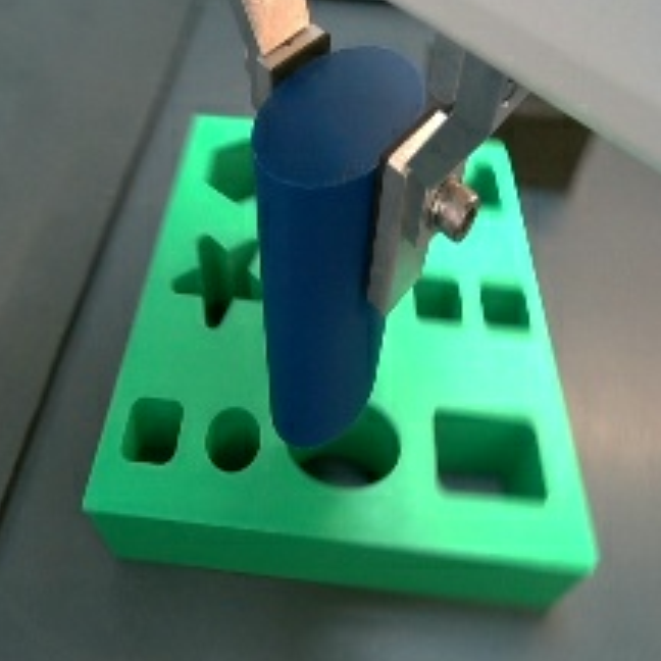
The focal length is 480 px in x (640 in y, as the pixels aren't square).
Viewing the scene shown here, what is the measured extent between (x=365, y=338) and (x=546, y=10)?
94 mm

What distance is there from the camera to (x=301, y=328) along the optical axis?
0.138 m

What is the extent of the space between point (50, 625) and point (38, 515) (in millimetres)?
46

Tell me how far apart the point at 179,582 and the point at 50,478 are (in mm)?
89

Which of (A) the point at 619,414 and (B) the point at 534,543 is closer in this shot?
(B) the point at 534,543

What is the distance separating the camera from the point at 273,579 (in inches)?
9.64

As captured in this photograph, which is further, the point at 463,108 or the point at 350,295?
the point at 350,295

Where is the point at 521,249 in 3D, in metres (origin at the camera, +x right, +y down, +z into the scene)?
(0.118, -0.038, 0.302)

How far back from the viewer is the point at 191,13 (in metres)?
0.522

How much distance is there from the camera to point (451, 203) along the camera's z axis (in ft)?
0.356

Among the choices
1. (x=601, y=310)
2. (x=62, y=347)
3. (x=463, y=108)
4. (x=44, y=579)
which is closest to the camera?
(x=463, y=108)

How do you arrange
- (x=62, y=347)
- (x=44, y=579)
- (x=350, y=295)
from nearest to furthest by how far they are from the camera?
1. (x=350, y=295)
2. (x=44, y=579)
3. (x=62, y=347)

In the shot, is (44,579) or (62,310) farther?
(62,310)

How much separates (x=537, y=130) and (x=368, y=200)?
31.6 cm

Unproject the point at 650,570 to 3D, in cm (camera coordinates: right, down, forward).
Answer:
(17.1, 9.7, 26.3)

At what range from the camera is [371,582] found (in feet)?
0.787

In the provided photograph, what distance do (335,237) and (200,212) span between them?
204mm

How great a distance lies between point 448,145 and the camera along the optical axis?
107mm

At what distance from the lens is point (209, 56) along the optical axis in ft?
1.566

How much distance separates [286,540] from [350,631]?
5.7 cm

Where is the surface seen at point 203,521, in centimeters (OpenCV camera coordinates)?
(-5.6, 6.3, 20.8)

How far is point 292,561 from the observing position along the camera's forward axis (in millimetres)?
229

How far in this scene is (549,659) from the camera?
238mm
